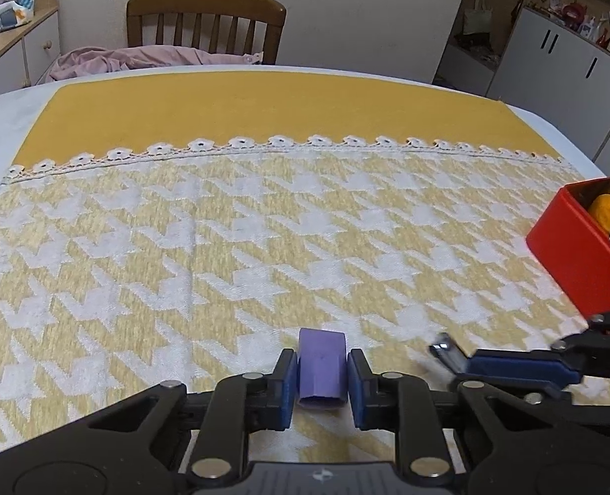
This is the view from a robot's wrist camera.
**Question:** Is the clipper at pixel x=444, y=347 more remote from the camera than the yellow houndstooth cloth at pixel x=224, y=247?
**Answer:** no

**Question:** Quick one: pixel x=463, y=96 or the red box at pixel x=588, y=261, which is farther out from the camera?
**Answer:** Pixel x=463, y=96 is farther.

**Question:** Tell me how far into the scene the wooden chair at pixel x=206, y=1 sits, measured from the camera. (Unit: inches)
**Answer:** That's 31.8 inches.

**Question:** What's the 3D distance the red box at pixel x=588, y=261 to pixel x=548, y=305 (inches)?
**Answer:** It's about 2.0 inches.

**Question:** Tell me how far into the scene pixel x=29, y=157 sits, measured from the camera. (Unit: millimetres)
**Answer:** Roughly 262 millimetres from the viewpoint.

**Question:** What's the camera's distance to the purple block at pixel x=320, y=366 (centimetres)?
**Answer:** Depth: 14.7 centimetres.

